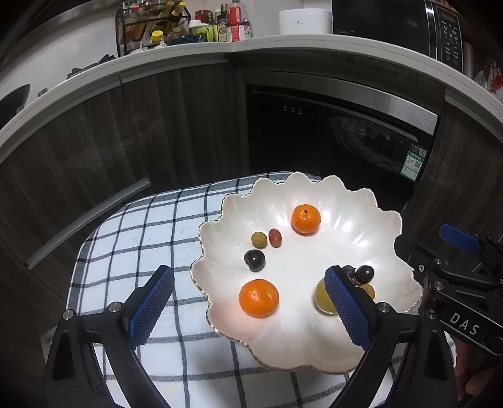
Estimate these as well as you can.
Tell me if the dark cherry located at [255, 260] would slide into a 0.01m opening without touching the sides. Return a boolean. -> False
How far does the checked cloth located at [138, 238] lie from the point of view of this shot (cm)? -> The depth is 30.5cm.
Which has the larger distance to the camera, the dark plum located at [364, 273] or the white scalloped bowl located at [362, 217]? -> My answer is the white scalloped bowl.
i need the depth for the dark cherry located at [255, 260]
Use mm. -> 245mm or so.
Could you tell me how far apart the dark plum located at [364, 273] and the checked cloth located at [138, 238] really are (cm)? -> My estimate is 36.0cm.
